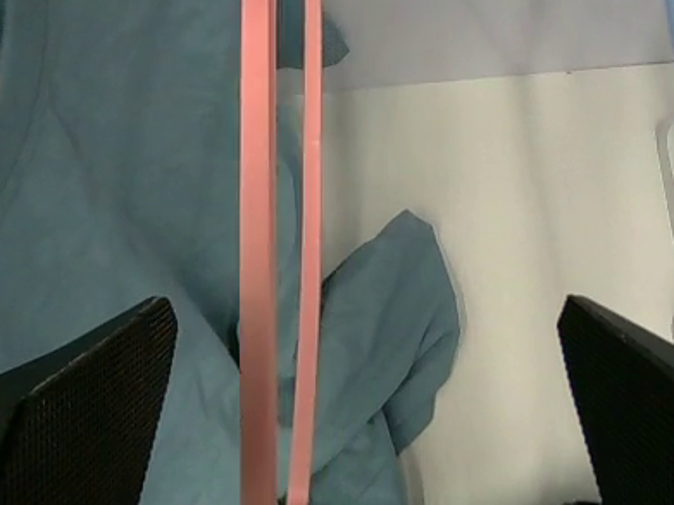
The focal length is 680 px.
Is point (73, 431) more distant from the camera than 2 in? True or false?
True.

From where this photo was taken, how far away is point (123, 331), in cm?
12.3 cm.

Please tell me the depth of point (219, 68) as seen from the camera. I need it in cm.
40.4 cm.

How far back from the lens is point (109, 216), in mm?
352 mm.

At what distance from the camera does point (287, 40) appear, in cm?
51.1 cm.

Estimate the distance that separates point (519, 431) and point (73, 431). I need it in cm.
47.2 cm.

